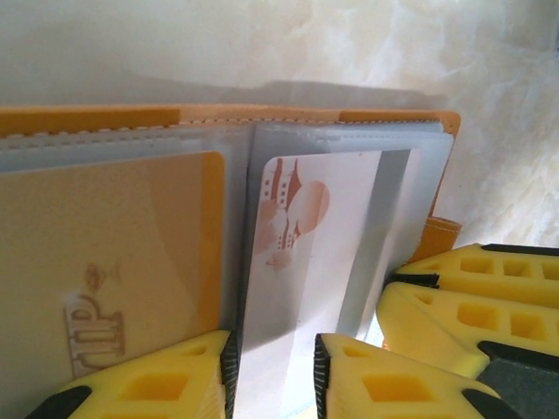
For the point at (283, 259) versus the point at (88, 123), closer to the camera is the point at (88, 123).
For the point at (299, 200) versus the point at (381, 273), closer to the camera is the point at (299, 200).
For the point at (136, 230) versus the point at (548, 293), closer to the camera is the point at (136, 230).
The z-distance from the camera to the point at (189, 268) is 0.076 metres.
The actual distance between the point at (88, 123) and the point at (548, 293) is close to 0.130 metres.
